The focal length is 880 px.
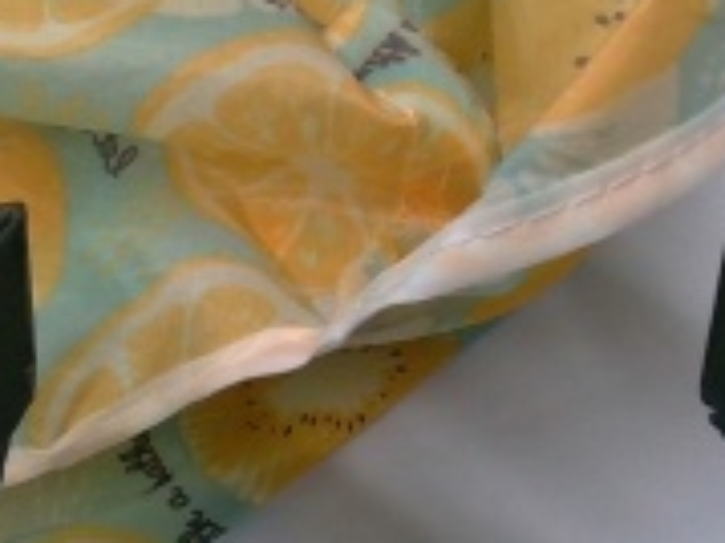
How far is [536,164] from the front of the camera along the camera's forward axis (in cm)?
9.5

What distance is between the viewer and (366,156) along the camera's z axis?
0.382ft

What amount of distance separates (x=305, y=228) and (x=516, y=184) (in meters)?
0.041

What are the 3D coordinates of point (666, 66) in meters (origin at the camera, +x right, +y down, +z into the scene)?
(0.033, -0.022, 0.097)

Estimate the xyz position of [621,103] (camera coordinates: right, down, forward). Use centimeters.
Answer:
(2.8, -1.8, 9.6)

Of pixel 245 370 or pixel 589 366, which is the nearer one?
pixel 245 370

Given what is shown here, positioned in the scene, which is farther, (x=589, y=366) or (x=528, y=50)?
(x=589, y=366)

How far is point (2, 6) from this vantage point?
10.4 cm

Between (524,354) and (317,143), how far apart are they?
66mm

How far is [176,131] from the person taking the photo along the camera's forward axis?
11.0cm

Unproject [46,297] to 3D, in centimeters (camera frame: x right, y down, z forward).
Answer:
(-4.2, 0.3, 11.6)

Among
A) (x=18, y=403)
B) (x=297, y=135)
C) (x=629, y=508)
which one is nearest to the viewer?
(x=18, y=403)

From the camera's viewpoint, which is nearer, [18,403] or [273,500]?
[18,403]

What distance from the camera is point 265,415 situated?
0.151 m

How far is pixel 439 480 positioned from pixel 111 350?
0.065 metres

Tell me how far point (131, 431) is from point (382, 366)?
5.9 centimetres

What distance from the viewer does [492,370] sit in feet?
0.527

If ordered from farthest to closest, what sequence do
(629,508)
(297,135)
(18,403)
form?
1. (629,508)
2. (297,135)
3. (18,403)

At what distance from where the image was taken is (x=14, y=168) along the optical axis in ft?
0.399

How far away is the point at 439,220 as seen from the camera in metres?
0.122

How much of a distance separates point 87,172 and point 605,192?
7.3 cm

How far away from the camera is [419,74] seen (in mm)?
117

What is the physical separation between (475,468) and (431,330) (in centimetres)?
3.3
